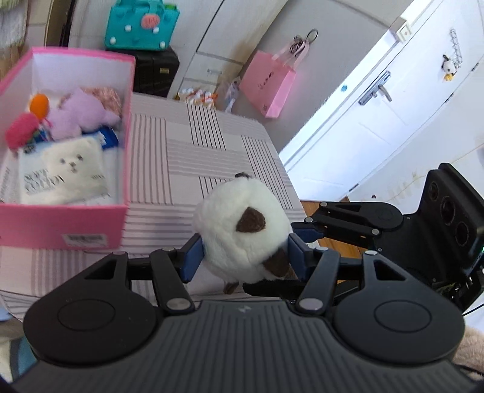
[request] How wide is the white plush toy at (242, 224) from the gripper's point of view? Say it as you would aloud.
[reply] sixty millimetres
